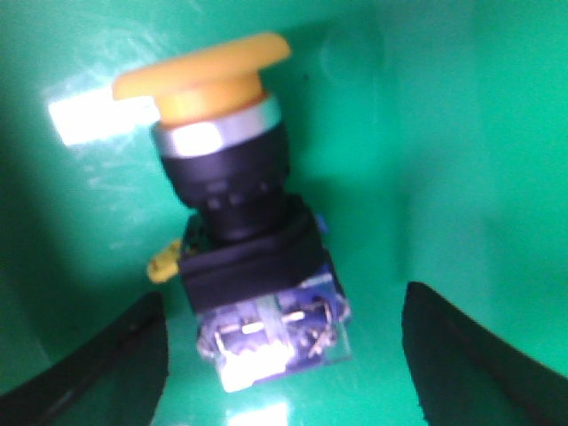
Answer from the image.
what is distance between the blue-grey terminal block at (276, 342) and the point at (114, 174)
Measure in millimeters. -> 61 mm.
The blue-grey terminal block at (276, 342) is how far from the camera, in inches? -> 4.2 in.
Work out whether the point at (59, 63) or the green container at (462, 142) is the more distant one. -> The green container at (462, 142).
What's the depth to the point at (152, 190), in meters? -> 0.118 m.
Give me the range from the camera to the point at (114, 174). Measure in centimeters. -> 11.6 cm.
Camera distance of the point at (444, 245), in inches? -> 5.4 in.
